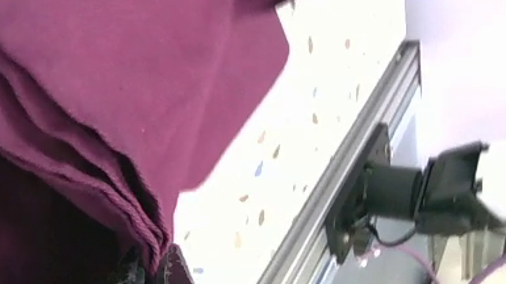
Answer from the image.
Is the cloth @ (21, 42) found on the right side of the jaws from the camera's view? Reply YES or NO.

NO.

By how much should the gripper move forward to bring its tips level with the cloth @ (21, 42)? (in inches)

1.6in.

